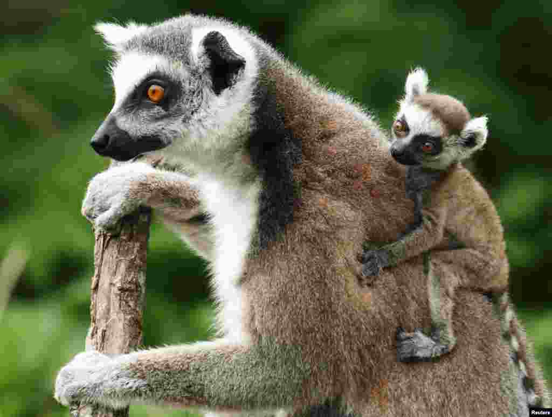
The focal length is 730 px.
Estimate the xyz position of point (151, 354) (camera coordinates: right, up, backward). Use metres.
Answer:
(-0.68, -0.80, -4.00)

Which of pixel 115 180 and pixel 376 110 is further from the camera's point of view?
pixel 376 110

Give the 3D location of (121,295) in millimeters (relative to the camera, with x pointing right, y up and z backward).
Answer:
(-855, -480, -4051)

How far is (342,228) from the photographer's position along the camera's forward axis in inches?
162

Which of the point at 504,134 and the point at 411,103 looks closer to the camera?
the point at 411,103

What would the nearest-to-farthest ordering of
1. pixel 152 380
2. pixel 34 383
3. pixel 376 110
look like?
pixel 152 380
pixel 34 383
pixel 376 110

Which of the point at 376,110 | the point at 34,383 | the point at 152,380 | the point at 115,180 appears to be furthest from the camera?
the point at 376,110

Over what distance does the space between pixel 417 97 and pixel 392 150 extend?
48 cm

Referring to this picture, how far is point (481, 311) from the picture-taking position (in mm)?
4273

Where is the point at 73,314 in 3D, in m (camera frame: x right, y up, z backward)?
(-1.84, -0.96, -6.65)

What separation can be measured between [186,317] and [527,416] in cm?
380

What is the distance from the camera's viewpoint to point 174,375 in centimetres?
399

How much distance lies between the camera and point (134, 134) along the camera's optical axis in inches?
157

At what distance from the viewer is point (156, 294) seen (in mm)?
7461

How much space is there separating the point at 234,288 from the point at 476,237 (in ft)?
4.67

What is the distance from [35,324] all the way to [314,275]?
3236 mm

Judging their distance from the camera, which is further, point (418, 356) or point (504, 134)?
point (504, 134)

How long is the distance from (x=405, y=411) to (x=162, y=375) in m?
1.39

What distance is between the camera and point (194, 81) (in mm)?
4145

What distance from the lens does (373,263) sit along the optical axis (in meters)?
4.13

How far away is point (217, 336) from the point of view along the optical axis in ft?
15.4

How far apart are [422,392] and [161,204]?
2.00 m

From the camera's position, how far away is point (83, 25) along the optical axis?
27.2ft
